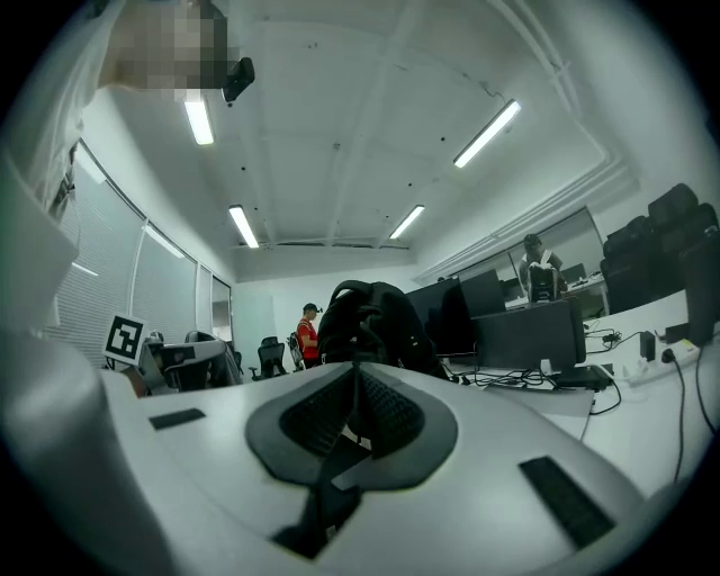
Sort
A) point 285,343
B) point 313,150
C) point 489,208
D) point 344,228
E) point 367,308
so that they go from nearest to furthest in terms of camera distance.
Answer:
point 367,308 → point 313,150 → point 489,208 → point 285,343 → point 344,228

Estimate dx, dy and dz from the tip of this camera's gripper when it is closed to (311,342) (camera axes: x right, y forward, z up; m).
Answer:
(-0.633, 2.009, -0.726)

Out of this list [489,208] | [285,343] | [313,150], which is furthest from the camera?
[285,343]

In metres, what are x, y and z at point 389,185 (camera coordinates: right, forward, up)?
(0.562, 2.903, 1.844)

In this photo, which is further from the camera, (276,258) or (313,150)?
(276,258)

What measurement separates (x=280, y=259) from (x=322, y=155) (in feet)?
8.844

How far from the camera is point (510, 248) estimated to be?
106.06 inches

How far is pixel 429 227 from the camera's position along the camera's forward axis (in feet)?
14.329

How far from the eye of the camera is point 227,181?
2.150 m

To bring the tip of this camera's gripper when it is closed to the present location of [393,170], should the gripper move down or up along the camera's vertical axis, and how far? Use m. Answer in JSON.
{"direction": "up", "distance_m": 1.993}

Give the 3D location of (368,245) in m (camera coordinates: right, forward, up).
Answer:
(0.252, 4.902, 1.101)

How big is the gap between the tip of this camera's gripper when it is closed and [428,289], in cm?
79.6

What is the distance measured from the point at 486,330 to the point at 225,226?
4.424m

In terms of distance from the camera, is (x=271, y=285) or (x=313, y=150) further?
(x=271, y=285)

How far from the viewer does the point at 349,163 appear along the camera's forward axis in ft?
7.350

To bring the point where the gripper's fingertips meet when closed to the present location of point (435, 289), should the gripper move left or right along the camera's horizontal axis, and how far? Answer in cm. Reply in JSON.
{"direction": "right", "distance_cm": 37.9}

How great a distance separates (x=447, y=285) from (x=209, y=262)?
355.9cm

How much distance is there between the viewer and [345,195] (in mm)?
2999

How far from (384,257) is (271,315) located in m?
3.404

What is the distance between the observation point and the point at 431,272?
4.284 m

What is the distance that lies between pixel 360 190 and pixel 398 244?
257.0 centimetres

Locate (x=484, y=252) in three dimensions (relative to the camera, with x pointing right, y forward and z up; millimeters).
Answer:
(2587, 3045, 640)

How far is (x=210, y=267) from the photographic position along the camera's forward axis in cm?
247.8

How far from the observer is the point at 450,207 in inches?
142.13

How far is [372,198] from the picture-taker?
10.546 ft

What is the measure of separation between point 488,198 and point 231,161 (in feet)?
14.859

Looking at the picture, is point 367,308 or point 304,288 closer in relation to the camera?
point 367,308
